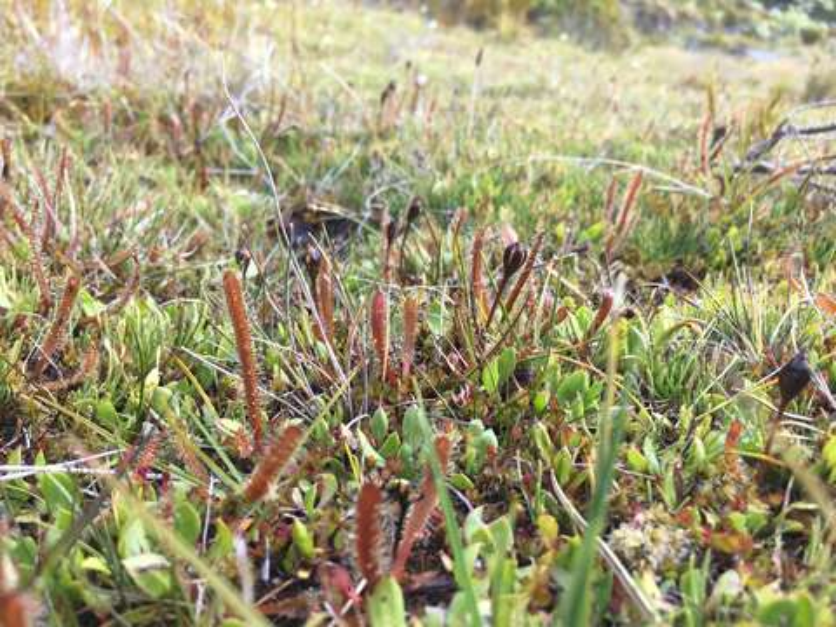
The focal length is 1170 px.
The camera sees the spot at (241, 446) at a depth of 30 cm.
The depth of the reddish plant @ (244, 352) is 28 cm.
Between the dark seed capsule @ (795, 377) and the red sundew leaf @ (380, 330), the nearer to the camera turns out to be the dark seed capsule.
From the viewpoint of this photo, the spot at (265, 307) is 37 cm away.
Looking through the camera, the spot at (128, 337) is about 35 cm away.
